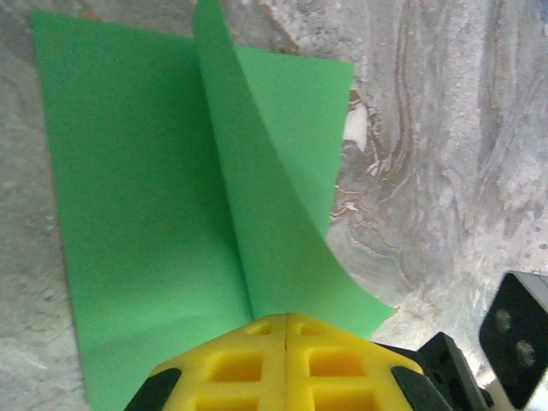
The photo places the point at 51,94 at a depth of 71 mm.
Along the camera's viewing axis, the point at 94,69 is 75 mm out.
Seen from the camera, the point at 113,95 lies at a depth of 78 mm.
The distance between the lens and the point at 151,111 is 84 mm.
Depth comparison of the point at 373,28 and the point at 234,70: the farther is the point at 373,28.
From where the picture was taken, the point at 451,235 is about 274 mm away.
